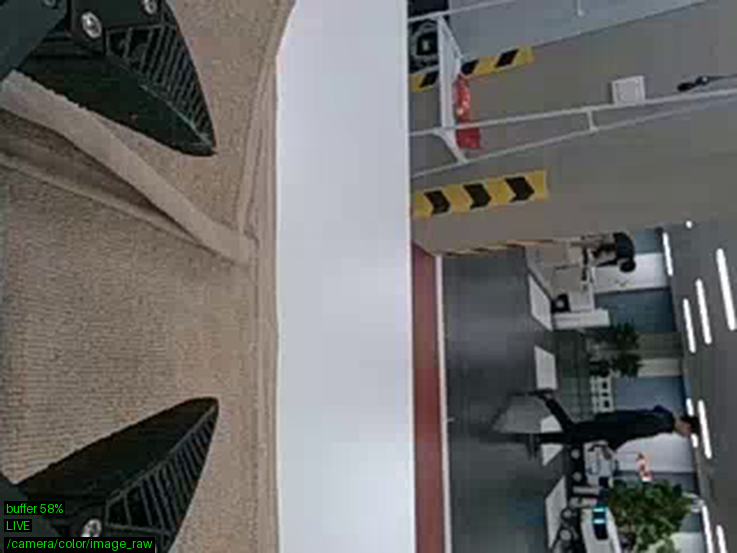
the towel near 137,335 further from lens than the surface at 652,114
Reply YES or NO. NO
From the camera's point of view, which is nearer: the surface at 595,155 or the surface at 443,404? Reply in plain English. The surface at 595,155 is the nearer one.
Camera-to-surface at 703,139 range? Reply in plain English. Its depth is about 1.78 metres.
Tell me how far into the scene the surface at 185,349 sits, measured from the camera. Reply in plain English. 0.25 metres.
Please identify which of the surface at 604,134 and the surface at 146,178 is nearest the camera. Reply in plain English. The surface at 146,178 is nearer.
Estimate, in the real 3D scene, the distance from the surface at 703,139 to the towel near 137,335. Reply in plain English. Somewhere around 2.14 metres.
